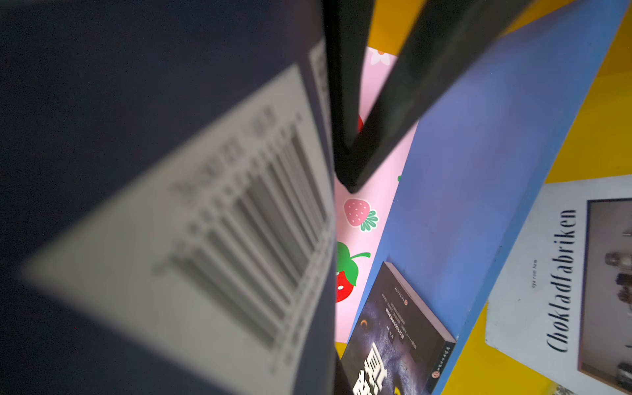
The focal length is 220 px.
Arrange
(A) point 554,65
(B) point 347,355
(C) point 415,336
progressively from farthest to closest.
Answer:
(B) point 347,355 > (C) point 415,336 > (A) point 554,65

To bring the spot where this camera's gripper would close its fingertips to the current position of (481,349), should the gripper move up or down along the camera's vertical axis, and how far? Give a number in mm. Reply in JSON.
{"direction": "down", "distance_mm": 139}

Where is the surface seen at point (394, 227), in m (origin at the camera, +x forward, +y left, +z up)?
(0.356, -0.141, -0.031)

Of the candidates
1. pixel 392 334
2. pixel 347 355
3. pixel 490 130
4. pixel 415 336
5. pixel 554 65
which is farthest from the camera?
pixel 347 355

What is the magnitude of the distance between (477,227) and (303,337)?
21.9 cm

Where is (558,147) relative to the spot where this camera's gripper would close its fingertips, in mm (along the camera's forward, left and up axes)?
(74, -193, 94)

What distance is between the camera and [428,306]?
9.69 inches

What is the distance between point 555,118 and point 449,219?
11.1cm

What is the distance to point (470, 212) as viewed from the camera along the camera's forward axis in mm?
218

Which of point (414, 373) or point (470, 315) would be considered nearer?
point (470, 315)

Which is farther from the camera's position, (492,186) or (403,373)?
(403,373)

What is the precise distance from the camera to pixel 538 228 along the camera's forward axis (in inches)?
9.31

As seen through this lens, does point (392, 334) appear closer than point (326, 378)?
No

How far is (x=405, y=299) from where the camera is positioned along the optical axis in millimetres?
273

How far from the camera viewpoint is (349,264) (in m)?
0.569

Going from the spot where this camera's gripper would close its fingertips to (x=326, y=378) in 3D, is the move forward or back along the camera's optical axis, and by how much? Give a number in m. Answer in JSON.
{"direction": "back", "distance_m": 0.029}

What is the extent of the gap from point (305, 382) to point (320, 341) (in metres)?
0.011

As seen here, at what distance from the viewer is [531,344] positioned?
0.748ft

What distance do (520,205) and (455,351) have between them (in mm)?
139

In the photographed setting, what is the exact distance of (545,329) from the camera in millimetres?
219

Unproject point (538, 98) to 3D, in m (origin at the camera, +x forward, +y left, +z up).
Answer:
(0.180, -0.189, 0.084)

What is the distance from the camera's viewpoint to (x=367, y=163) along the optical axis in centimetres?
6.1

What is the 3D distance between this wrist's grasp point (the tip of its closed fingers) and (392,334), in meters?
0.245

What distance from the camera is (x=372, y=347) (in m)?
0.321

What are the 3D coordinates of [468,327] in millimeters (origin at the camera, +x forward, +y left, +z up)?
(206, -152, -105)

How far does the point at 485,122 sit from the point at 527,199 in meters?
0.088

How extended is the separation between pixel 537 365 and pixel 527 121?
0.735 ft
